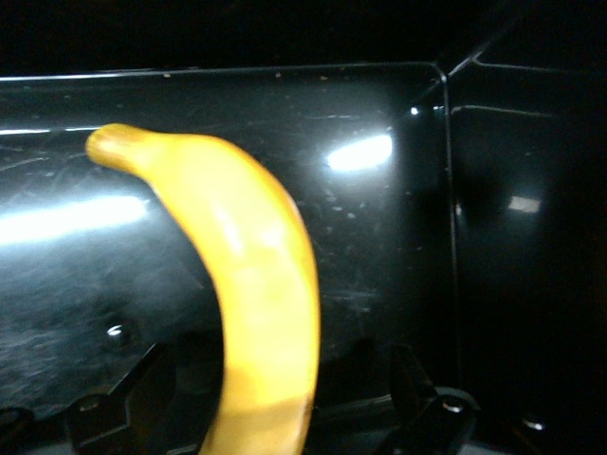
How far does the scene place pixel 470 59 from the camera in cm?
15.0

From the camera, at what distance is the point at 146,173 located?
130mm

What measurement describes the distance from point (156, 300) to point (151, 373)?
0.109 ft

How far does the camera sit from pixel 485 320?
6.07 inches

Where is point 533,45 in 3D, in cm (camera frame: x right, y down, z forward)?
(7.9, -6.5, 12.6)

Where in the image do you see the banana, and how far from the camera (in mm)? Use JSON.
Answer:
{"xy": [259, 274], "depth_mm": 114}

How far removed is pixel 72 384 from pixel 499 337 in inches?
6.96

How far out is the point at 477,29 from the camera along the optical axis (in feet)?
0.460

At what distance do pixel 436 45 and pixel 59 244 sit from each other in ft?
0.575

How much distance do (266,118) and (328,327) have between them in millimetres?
93

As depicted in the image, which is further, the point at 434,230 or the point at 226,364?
the point at 434,230

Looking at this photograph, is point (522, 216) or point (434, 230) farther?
point (434, 230)

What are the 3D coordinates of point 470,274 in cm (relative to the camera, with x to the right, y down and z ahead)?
(7.1, 1.9, 15.9)

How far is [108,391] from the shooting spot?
0.501 ft

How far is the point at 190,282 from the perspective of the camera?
15.4 cm

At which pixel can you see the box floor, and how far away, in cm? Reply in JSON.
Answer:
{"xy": [379, 246], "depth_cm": 16.1}

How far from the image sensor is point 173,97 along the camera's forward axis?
5.95 inches

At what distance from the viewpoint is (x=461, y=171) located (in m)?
0.159
